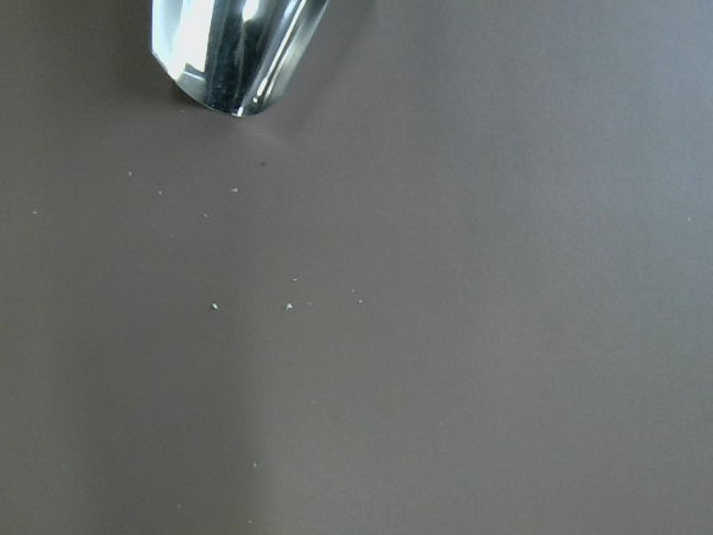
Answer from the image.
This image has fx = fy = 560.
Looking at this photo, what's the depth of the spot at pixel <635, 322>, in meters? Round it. 0.30 meters, roughly.
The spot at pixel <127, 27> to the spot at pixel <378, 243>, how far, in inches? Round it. Best guess: 7 inches.
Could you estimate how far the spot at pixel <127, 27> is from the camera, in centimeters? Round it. 30 centimeters from the camera.
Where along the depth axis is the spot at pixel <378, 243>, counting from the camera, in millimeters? Looks like 303 millimeters.
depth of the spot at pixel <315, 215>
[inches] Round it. Estimated at 12 inches.
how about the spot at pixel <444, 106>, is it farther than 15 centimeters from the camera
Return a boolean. True
